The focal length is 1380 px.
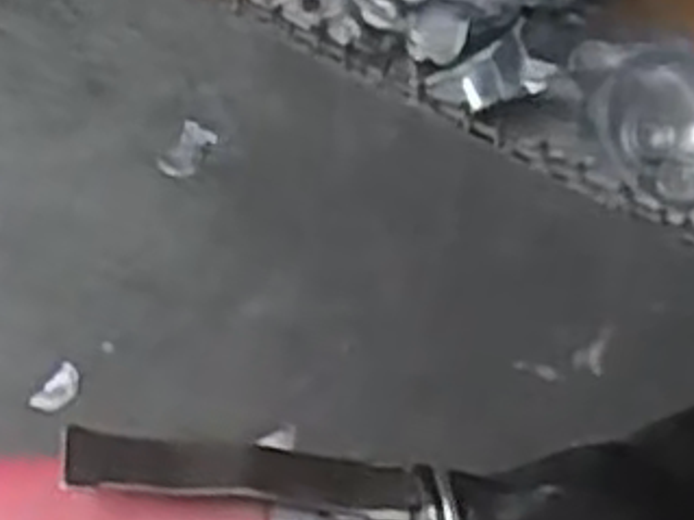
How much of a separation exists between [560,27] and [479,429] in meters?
0.888

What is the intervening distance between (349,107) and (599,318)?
0.333ft

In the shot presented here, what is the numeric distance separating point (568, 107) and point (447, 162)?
726 millimetres

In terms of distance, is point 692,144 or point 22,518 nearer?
point 22,518

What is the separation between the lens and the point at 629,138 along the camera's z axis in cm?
109.1

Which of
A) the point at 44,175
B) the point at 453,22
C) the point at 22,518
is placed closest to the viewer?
the point at 22,518

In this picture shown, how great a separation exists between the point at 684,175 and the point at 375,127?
680mm

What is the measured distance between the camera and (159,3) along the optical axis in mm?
446

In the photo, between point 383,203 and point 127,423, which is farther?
point 383,203

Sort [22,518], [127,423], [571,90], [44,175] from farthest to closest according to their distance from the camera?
[571,90], [44,175], [127,423], [22,518]

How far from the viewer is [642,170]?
1.074m

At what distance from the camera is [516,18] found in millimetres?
1052

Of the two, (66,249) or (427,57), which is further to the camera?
(427,57)

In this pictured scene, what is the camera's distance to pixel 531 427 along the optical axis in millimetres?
377

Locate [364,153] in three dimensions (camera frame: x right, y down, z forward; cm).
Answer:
(0.5, -3.3, 42.4)

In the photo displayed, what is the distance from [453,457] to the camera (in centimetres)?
37.1

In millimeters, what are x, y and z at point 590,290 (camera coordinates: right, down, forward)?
(69, 9, 402)

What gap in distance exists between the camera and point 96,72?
0.427m

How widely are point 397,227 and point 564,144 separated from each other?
700 millimetres

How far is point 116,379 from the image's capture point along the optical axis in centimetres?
37.2

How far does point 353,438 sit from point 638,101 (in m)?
0.795

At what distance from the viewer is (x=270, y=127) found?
42.6cm

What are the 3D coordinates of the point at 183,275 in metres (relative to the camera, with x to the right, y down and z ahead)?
(-0.047, 0.004, 0.393)
